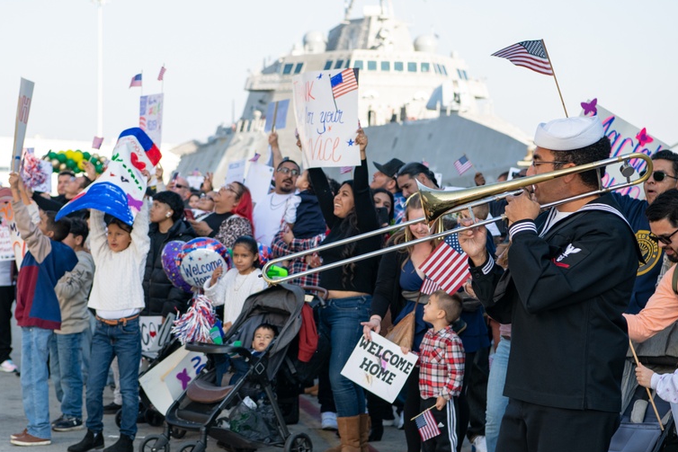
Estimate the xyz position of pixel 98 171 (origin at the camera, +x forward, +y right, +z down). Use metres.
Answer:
(12.56, -2.82, -0.64)

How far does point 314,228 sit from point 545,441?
5.97 m

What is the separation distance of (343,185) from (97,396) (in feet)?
7.99

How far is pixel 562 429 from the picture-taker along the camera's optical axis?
3.89 metres

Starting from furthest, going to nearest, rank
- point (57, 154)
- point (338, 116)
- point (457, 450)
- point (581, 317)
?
point (57, 154), point (338, 116), point (457, 450), point (581, 317)

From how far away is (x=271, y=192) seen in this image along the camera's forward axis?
1185cm

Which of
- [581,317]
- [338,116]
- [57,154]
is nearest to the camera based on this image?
[581,317]

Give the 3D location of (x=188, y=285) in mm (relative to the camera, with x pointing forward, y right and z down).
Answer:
(9038, -1268, 499)

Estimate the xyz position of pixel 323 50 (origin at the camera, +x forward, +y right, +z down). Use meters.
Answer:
(46.18, -0.68, -7.62)

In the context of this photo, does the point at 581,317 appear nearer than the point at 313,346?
Yes

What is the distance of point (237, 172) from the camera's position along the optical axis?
1557 cm

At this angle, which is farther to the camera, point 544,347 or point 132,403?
point 132,403

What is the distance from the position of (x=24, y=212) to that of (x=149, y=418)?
2164mm

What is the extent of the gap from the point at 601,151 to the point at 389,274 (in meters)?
3.78

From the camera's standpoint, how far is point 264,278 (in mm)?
5007

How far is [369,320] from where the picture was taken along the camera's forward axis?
7.83 metres

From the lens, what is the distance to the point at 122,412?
7.96 metres

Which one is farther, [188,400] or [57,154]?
[57,154]

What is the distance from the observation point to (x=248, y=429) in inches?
296

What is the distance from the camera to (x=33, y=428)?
8.34m

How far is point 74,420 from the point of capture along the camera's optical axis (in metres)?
8.97

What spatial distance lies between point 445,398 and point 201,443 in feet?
5.78

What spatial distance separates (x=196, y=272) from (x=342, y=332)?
147 centimetres
